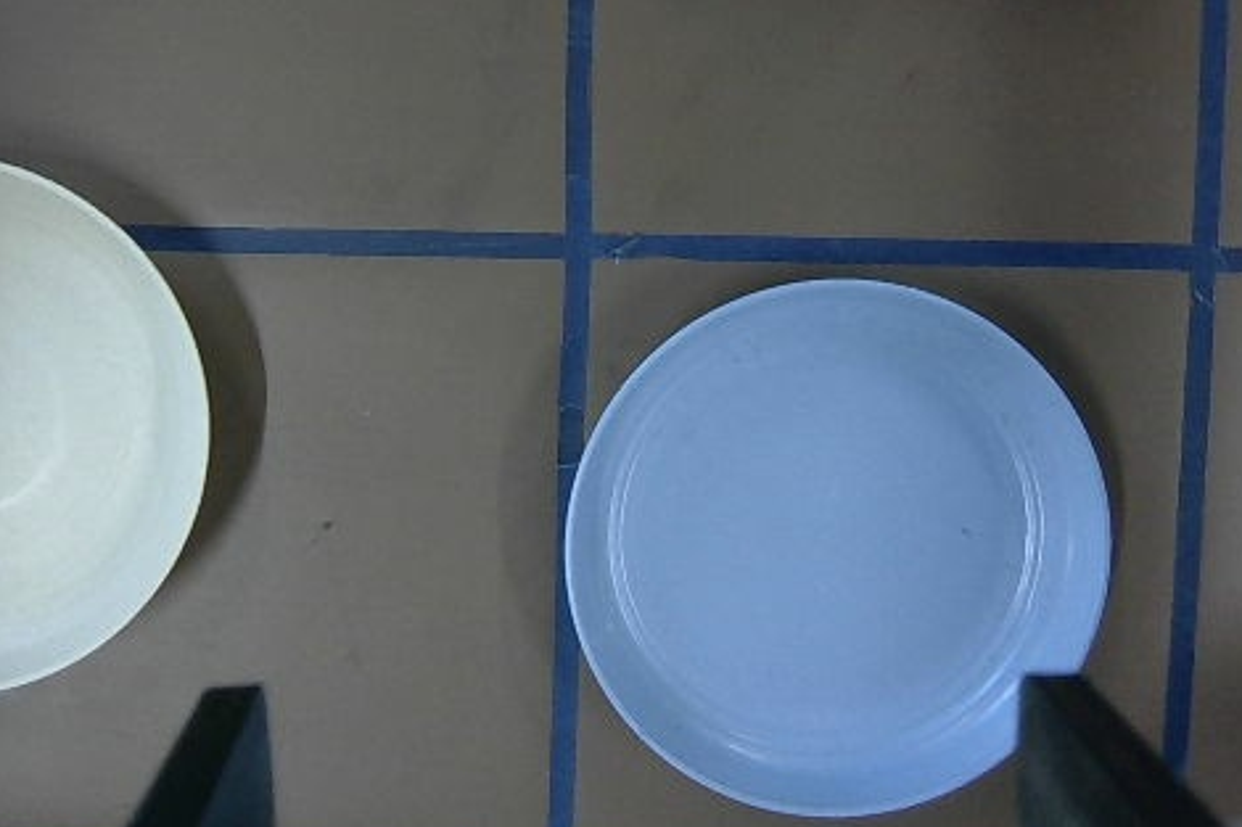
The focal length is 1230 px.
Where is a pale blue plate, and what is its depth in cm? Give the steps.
Position in the image: (841, 503)
Edges: (666, 756), (1003, 335)
Size in the image = sqrt((1003 - 666)**2 + (756 - 335)**2) = 539 px
Actual size ~ 20.2 cm
Depth = focal length * actual size / size in the image = 1230 * 20.2 / 539 = 46.1 cm
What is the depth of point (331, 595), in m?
0.48
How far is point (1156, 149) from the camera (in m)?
0.47
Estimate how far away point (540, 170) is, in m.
0.47
